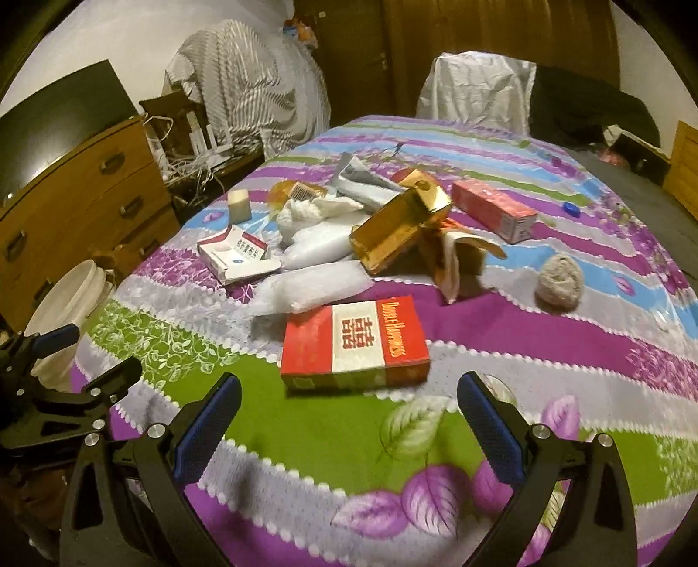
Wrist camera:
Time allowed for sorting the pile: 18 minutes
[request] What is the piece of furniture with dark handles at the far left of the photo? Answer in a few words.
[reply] a chest of drawers
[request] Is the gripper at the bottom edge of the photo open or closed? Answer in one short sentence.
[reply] The gripper is open.
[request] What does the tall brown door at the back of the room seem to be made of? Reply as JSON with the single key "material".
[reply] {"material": "wood"}
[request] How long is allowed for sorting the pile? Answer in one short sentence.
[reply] The time allowed is 18 minutes.
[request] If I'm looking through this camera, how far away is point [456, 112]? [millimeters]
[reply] It's 1145 mm away.
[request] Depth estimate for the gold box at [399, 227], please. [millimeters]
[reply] 235 mm.
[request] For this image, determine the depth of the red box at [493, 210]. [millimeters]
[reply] Looks like 290 mm.
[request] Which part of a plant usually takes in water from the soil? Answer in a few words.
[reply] the roots
